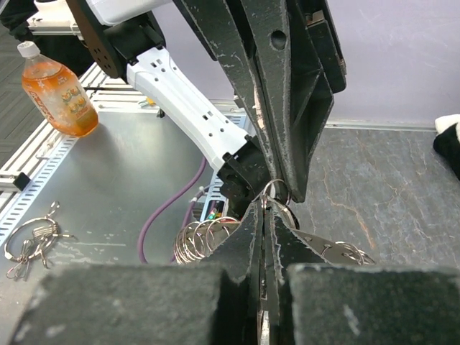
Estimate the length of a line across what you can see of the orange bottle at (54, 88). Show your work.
Actual size ≈ 9.8 cm
Endpoints: (35, 103), (74, 74)
Size in pixels = √((74 − 35)² + (103 − 74)²) = 49 px
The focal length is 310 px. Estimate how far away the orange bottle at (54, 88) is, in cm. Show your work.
Depth = focal length × actual size ÷ size in pixels = 310 × 9.8 ÷ 49 = 62.0 cm
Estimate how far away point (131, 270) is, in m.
0.034
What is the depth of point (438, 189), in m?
0.569
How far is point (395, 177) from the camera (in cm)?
59.3
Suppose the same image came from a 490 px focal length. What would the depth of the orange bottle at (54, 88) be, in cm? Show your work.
Depth = focal length × actual size ÷ size in pixels = 490 × 9.8 ÷ 49 = 98.0 cm
